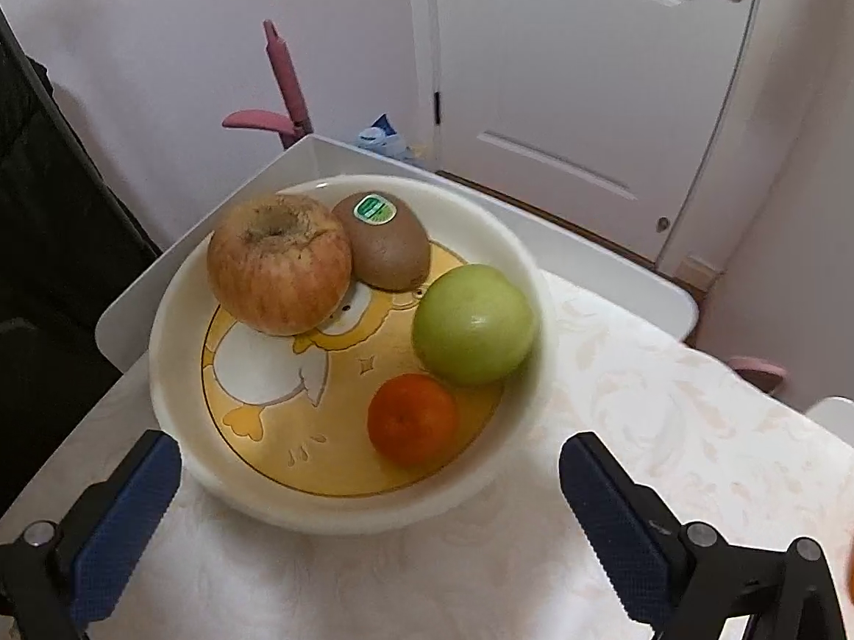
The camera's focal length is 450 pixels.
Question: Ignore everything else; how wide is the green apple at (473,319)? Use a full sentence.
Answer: The green apple at (473,319) measures 5.2 centimetres across.

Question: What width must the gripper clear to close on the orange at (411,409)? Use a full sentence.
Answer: Edge to edge, the orange at (411,409) spans 3.7 centimetres.

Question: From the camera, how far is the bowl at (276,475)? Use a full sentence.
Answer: The bowl at (276,475) is at a depth of 19.8 centimetres.

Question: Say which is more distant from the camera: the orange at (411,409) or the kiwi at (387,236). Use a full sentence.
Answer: Looking at the orange at (411,409) and the kiwi at (387,236), the one further back is the kiwi.

